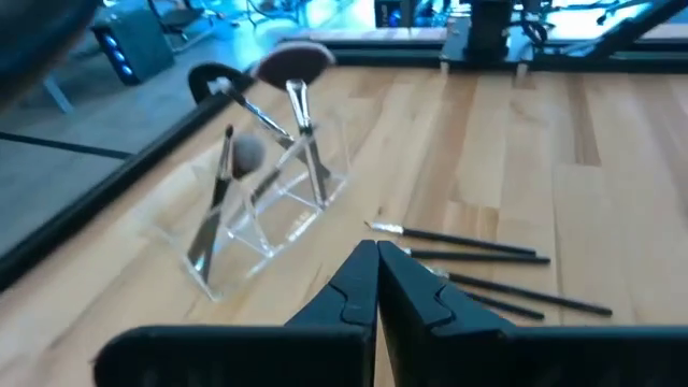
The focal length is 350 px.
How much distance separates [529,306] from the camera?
238 mm

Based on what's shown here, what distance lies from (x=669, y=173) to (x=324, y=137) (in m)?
0.35

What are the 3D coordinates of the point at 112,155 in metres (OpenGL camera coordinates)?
(-1.485, 0.264, -2.191)

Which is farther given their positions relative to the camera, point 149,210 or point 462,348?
point 149,210

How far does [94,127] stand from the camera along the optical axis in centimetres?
255.5

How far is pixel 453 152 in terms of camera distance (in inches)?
14.86

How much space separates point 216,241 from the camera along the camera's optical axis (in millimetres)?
325

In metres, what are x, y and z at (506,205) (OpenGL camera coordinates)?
(0.143, -0.008, -0.310)

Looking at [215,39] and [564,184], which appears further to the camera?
[215,39]

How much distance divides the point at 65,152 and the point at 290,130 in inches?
103.03

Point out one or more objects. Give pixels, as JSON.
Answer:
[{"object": "clear container", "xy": [263, 204]}]

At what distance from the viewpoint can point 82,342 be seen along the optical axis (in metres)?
0.27

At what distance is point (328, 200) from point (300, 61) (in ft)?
0.44

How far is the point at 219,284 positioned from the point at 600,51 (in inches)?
21.05

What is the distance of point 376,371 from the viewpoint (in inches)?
8.68

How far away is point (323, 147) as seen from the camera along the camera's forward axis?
419 mm

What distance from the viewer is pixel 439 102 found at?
0.46 m

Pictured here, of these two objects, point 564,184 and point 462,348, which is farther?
point 564,184
